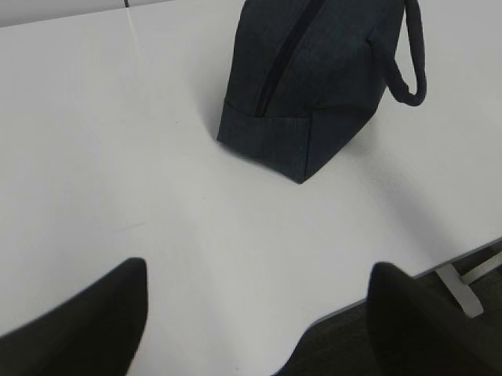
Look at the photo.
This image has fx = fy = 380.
tcp to the zipper at (293, 39) along the approach axis, how far
~22.2 centimetres
Checking alignment with the zipper at (293, 39): does the arm go left or right?
Right
